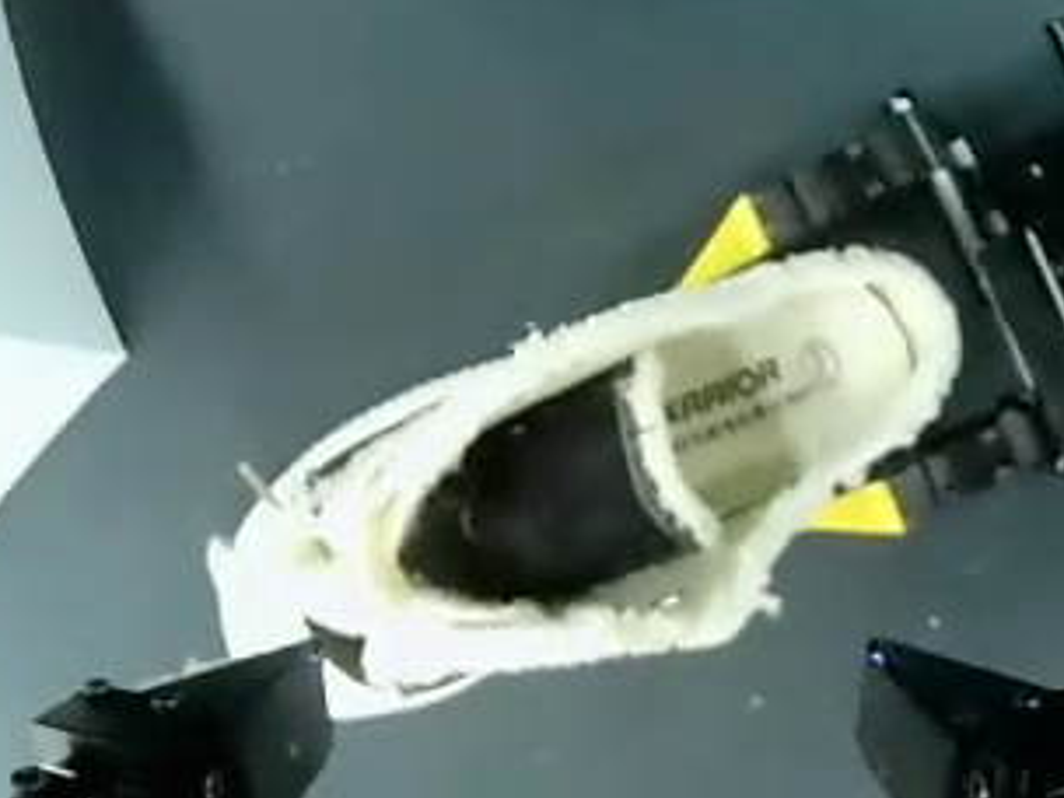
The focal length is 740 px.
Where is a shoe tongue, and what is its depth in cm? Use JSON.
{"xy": [565, 498], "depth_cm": 19.2}
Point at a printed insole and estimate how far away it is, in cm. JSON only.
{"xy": [768, 397], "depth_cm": 24.0}
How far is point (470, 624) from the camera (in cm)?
18.2
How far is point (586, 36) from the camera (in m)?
0.274
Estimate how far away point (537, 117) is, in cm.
27.4
